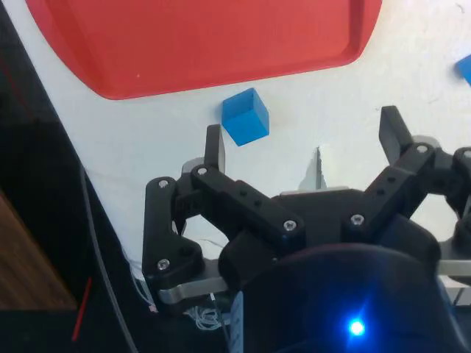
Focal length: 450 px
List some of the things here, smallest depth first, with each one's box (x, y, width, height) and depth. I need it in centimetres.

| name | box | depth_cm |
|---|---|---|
| red tray | [26, 0, 355, 99] | 57.4 |
| blue cube | [222, 88, 47, 58] | 58.5 |

